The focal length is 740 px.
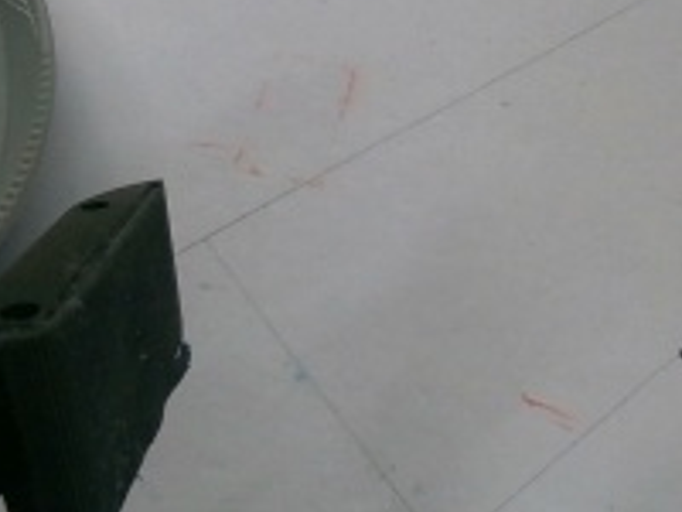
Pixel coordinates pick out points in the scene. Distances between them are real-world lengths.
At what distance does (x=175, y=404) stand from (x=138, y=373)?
7.1cm

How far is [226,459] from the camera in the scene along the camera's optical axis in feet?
0.517

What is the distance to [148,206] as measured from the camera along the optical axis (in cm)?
10.4

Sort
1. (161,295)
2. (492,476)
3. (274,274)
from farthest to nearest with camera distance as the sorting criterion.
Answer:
(274,274) → (492,476) → (161,295)

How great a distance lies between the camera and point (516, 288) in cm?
18.3

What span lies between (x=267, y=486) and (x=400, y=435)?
3.1cm

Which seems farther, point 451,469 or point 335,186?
point 335,186

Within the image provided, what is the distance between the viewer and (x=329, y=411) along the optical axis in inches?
6.46

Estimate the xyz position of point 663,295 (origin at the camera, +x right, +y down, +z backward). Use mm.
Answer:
(83, 10, -185)

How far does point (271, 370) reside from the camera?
0.553ft

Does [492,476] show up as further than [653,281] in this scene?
No

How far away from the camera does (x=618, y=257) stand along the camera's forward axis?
0.622 ft

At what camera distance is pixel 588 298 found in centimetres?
18.3

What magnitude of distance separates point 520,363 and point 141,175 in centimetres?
10.5

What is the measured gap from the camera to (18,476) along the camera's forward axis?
0.260ft

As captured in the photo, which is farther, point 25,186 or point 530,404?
point 25,186

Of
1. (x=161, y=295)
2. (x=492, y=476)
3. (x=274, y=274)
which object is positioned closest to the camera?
(x=161, y=295)

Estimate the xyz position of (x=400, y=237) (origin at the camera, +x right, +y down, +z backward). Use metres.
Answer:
(0.016, -0.005, -0.188)

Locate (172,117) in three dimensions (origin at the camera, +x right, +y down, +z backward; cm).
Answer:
(-4.4, -3.6, -20.3)

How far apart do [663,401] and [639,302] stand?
0.087 ft

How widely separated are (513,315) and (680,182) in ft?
0.225

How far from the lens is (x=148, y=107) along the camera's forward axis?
204 mm

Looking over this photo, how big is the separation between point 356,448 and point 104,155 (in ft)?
0.325
